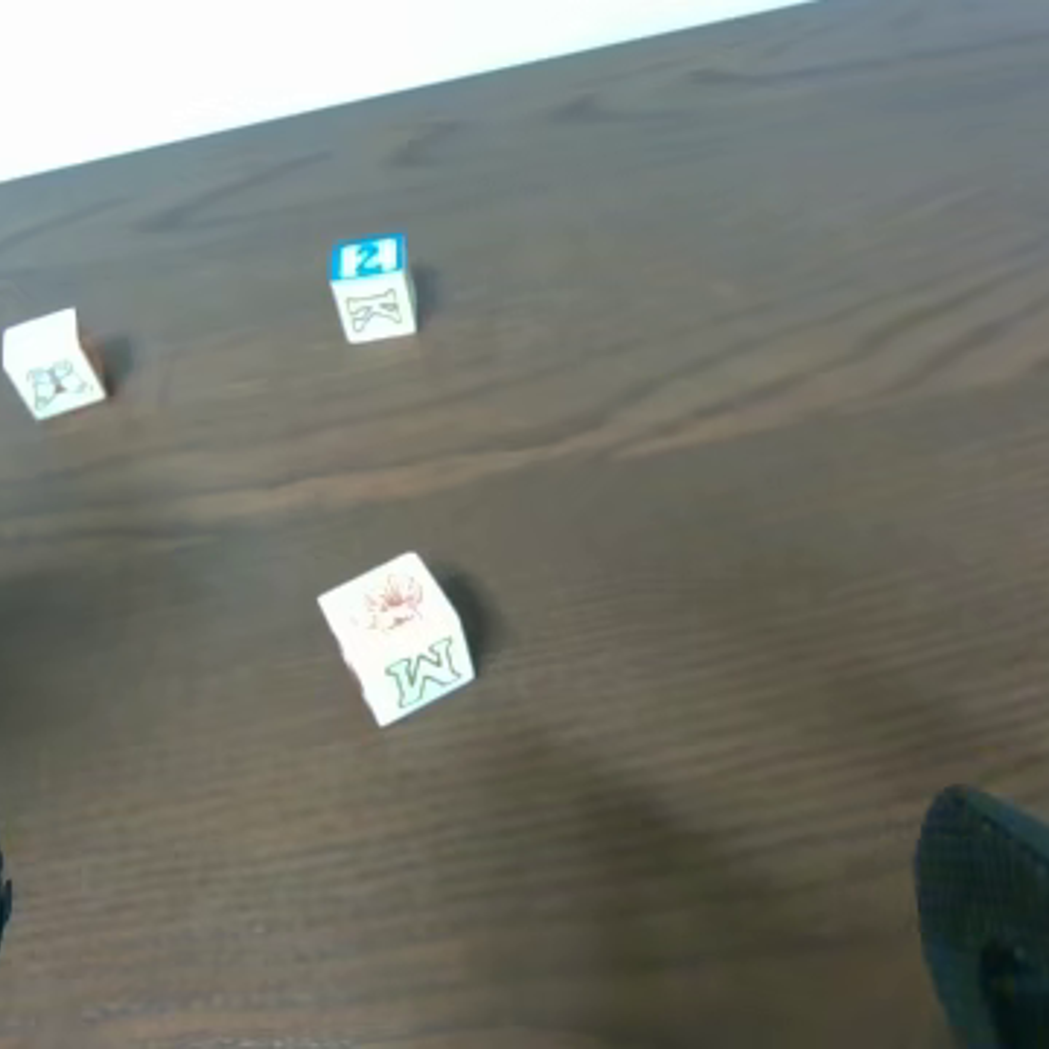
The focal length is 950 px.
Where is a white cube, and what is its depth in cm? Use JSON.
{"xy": [374, 292], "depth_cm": 37.3}
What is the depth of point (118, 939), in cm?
23.3
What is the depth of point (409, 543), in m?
0.309
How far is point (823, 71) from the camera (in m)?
0.486
